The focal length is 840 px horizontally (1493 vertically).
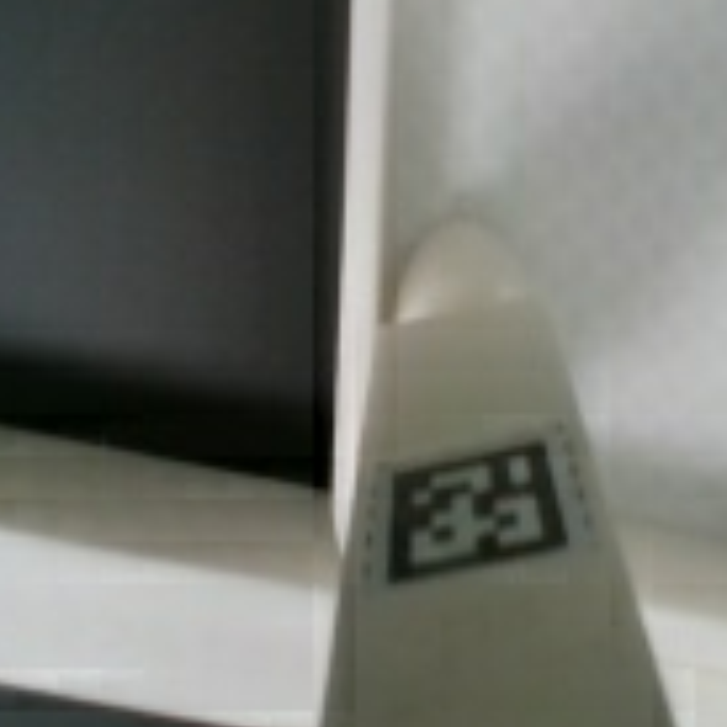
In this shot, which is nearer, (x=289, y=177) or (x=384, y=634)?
(x=384, y=634)

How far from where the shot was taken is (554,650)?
80 millimetres

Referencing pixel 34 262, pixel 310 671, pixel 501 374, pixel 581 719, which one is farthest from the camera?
pixel 34 262

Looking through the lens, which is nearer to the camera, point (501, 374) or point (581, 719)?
point (581, 719)

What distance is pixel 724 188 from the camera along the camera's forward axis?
0.585ft

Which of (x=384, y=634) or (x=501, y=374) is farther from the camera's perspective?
(x=501, y=374)

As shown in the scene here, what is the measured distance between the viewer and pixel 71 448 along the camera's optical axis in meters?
0.203

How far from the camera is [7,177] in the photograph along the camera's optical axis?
19.7 cm

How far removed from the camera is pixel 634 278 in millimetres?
184

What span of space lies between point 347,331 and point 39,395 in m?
0.084

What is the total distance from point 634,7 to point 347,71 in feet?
0.201

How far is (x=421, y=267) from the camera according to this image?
0.179 meters

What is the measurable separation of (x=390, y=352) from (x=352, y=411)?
0.018 m

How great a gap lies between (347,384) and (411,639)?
0.262 feet

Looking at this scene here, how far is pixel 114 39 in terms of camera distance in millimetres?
189

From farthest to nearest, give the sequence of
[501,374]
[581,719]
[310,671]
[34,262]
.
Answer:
[34,262], [310,671], [501,374], [581,719]

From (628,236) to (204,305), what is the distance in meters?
0.097

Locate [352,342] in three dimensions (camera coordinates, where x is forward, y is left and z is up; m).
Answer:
(0.162, 0.002, 0.002)

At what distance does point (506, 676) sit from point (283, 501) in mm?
123

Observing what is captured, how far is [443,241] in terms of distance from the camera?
0.181m

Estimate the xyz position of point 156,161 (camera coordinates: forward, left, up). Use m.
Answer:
(0.193, 0.045, 0.025)

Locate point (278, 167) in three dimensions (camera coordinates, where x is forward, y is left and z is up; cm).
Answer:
(19.0, 1.9, 2.4)

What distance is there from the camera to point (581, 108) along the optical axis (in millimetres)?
179
